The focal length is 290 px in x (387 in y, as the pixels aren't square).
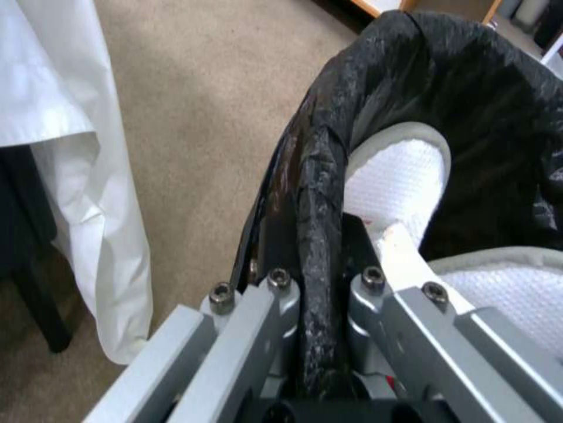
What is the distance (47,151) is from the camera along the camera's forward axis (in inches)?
10.33

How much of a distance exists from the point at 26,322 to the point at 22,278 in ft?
0.516

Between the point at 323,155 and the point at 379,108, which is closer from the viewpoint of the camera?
the point at 323,155

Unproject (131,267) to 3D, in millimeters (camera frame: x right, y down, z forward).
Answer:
(-198, 59, 375)

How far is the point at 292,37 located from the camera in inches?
47.26

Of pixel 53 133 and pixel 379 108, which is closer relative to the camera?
pixel 379 108

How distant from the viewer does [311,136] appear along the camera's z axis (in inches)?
4.71

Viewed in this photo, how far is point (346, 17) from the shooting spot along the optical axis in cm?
150.0

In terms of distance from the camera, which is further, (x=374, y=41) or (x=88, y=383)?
(x=88, y=383)

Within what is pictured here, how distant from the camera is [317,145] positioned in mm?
116

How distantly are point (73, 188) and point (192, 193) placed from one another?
1.148 ft

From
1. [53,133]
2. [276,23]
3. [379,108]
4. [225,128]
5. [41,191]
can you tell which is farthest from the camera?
[276,23]

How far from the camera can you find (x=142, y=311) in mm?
413

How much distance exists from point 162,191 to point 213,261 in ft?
0.549

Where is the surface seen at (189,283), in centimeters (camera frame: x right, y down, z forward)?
(-17.2, 10.5, 53.1)

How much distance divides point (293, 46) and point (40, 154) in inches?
40.78

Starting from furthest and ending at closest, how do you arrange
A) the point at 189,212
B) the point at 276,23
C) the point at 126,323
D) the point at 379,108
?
the point at 276,23, the point at 189,212, the point at 126,323, the point at 379,108

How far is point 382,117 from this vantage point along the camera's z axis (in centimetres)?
16.2

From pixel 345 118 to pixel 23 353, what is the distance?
520 mm

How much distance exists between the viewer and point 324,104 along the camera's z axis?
0.125m

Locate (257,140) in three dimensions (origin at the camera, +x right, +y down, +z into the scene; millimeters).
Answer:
(-70, -139, 797)

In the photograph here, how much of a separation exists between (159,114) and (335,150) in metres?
0.724

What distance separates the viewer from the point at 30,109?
0.187 metres
